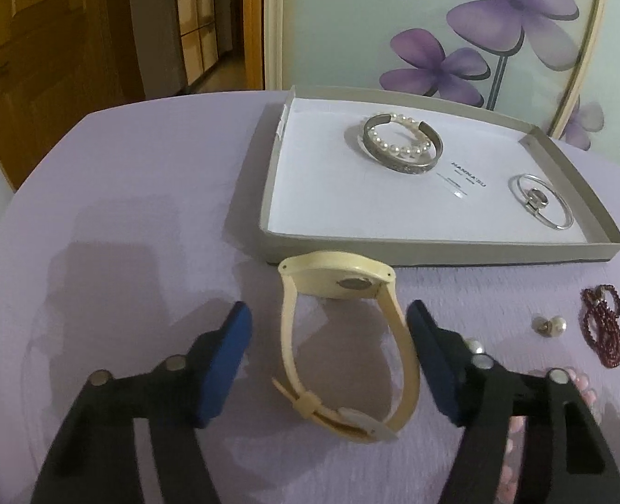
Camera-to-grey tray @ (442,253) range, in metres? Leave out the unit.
0.136
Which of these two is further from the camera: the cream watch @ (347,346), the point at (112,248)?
point at (112,248)
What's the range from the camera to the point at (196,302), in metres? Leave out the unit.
0.136
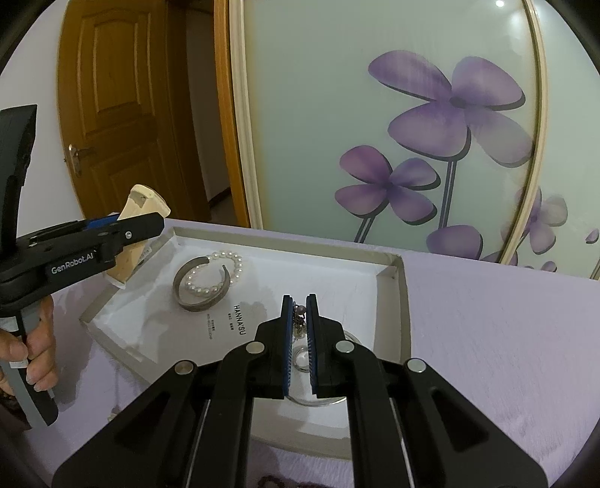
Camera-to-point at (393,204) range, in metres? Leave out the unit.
0.574
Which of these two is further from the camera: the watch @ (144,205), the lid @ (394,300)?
lid
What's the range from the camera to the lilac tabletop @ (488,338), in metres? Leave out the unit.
0.151
